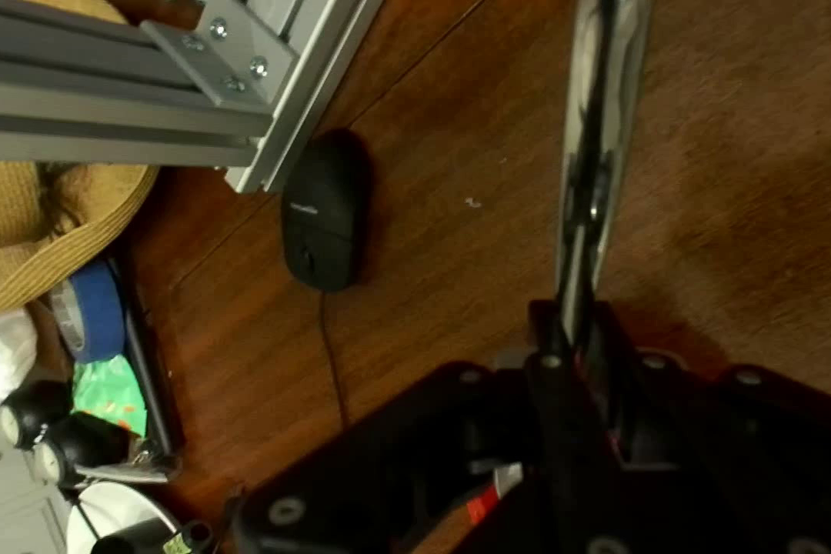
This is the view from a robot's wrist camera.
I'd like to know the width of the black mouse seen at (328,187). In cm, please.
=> Around 5.4 centimetres, I'd say.
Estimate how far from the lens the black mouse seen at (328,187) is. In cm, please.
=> Looks like 34.8 centimetres.
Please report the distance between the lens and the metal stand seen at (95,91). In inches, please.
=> Looks like 10.0 inches.
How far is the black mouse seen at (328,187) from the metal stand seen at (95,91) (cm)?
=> I'd say 12.8 centimetres.
